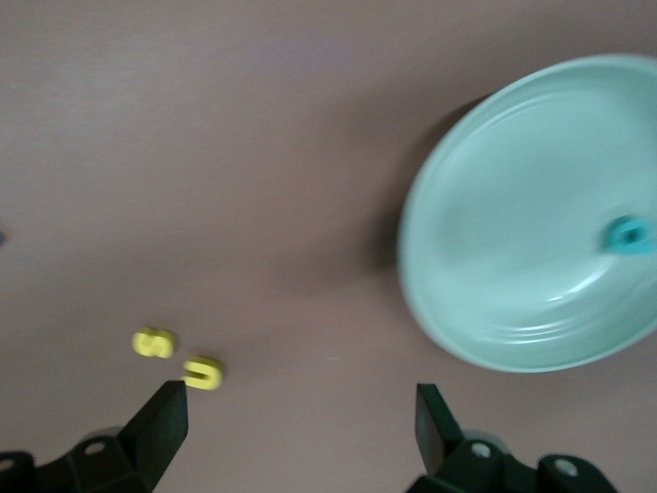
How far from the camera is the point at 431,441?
0.12 meters

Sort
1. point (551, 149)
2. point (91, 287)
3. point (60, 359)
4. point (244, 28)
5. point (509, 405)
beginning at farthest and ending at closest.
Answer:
point (509, 405) → point (60, 359) → point (91, 287) → point (551, 149) → point (244, 28)

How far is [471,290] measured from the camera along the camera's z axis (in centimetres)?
27.2

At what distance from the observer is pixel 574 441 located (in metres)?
0.34

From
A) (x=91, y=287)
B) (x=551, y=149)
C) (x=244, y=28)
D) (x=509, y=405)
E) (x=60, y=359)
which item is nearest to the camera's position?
(x=244, y=28)

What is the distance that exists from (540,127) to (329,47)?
0.13 meters

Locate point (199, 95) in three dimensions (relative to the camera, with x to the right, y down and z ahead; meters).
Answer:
(-0.075, -0.088, 0.227)

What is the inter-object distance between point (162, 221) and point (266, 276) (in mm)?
76

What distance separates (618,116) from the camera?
229 millimetres

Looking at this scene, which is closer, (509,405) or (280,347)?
(280,347)

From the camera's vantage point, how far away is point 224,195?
0.25 m

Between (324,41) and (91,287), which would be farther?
(91,287)

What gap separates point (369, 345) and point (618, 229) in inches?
7.19

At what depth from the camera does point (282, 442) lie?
331 millimetres

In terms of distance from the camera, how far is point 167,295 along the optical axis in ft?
0.91

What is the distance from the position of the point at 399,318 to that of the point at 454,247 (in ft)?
0.22

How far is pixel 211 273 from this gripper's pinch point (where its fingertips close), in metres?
0.13

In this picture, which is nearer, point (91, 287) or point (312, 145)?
point (312, 145)

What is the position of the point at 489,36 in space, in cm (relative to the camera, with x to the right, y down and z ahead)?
(8.7, -11.7, 21.8)

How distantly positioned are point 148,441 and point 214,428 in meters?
0.23

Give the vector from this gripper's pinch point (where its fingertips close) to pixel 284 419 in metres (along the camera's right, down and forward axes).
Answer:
(-0.027, 0.079, 0.158)

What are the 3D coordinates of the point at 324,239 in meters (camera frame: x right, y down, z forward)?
(-0.004, -0.005, 0.262)

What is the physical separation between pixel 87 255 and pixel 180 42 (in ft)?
0.49

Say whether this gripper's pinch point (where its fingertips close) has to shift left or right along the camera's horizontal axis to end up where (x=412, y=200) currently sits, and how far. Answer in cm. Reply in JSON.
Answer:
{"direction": "right", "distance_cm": 5.7}

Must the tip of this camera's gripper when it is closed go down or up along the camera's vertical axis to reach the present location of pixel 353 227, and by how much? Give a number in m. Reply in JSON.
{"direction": "up", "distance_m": 0.073}

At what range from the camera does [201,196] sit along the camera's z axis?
0.819 feet

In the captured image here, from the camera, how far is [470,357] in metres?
0.27
